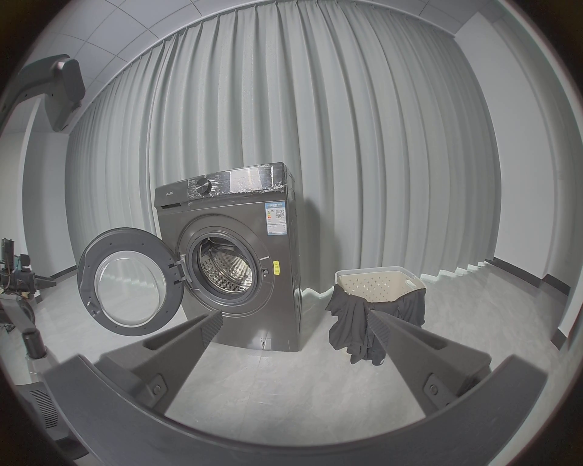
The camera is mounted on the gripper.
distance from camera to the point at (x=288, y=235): 532 mm
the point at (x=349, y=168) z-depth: 964 mm
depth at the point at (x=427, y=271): 1104 mm
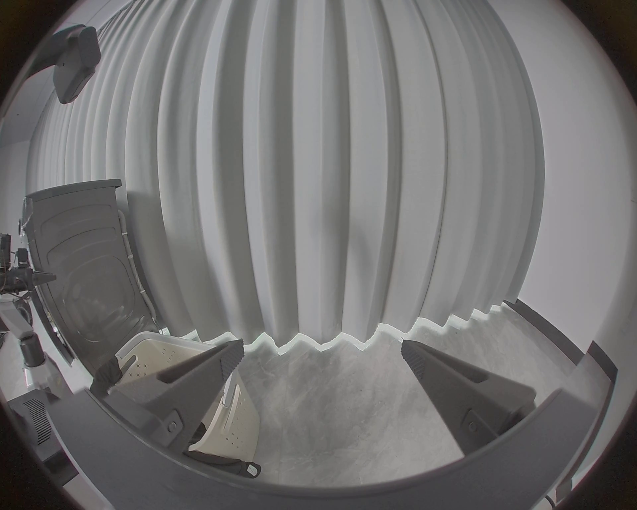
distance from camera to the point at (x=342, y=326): 816 mm
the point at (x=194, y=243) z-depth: 637 mm
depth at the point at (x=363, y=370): 647 mm
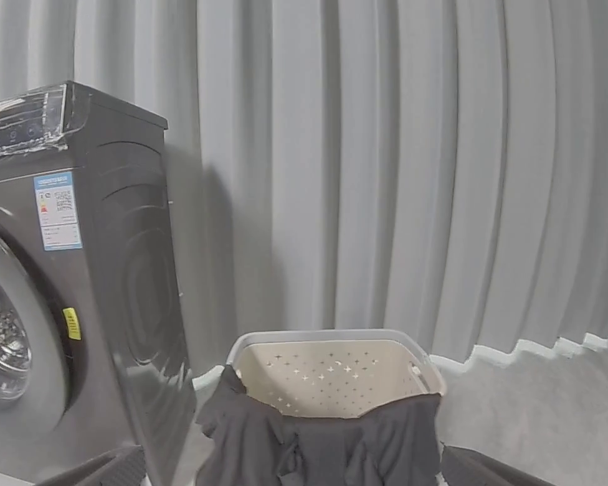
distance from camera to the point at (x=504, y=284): 1126 mm
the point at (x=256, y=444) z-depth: 418 mm
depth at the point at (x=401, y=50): 946 mm
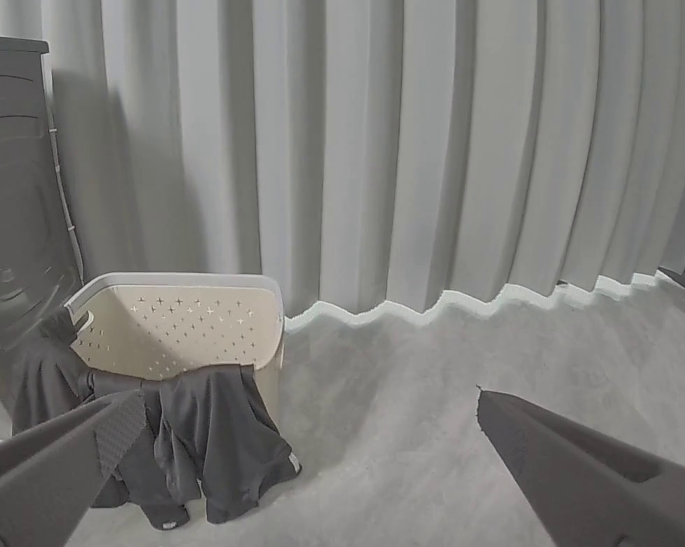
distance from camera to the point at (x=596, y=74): 850 mm
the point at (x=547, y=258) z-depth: 1157 mm
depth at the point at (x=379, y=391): 901 mm
